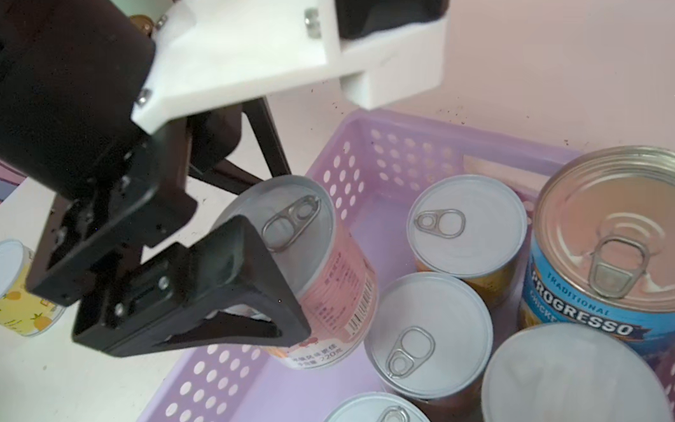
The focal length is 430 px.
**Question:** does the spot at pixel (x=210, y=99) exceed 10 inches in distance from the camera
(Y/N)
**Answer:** N.

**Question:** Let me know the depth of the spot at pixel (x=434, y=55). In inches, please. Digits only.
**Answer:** 5

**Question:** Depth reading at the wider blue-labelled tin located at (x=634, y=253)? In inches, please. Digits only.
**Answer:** 8

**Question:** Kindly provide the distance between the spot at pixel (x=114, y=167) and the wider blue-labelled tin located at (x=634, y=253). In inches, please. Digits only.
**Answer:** 9

